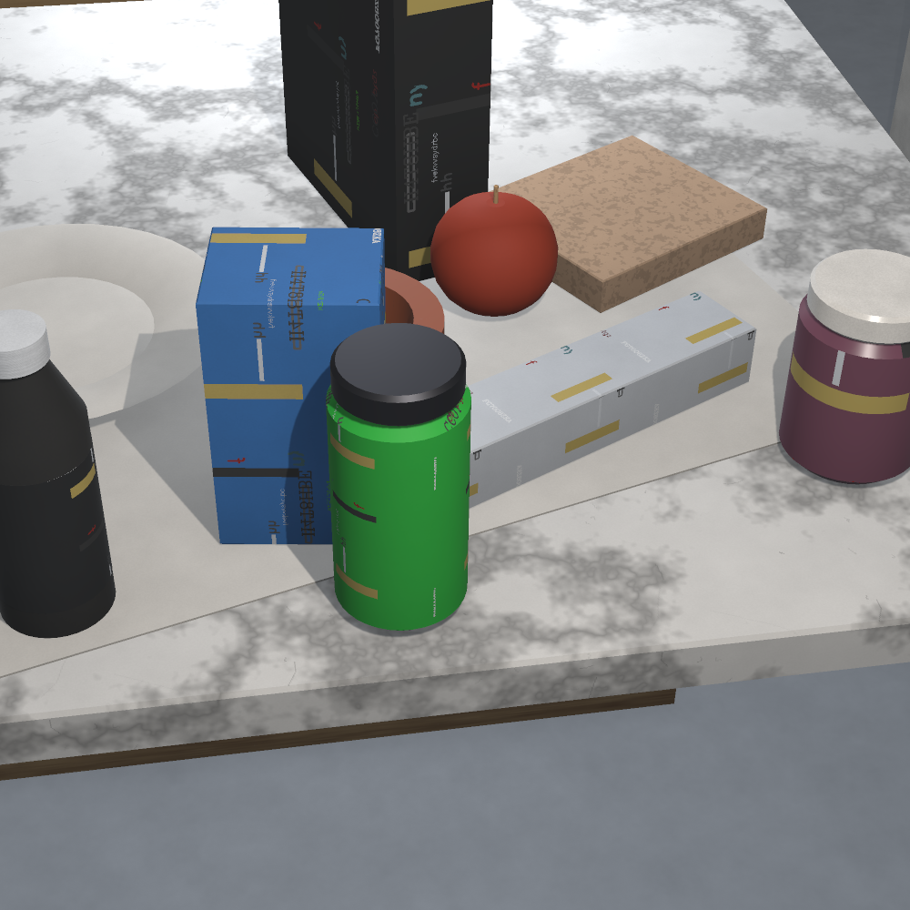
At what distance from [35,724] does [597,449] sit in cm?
30.7

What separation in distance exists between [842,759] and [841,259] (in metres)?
1.119

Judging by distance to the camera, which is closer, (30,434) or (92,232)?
(30,434)

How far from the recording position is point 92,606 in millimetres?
730

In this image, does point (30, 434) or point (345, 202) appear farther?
point (345, 202)

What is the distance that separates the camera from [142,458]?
32.64 inches

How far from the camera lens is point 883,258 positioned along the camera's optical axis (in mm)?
795

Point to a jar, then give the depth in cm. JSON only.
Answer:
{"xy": [852, 369], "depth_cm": 77.2}

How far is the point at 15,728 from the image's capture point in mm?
697

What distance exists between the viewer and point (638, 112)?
1131 millimetres

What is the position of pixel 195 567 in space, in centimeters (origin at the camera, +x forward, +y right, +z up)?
(76.6, -12.0, -5.2)

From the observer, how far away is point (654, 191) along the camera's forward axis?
1.000 m

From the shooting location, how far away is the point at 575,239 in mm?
956

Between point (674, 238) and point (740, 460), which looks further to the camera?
point (674, 238)

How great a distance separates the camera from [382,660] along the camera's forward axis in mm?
723

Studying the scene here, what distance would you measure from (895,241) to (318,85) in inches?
14.09

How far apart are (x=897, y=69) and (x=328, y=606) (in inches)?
105.48

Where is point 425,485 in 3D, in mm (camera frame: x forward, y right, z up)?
(679, -12, -12)
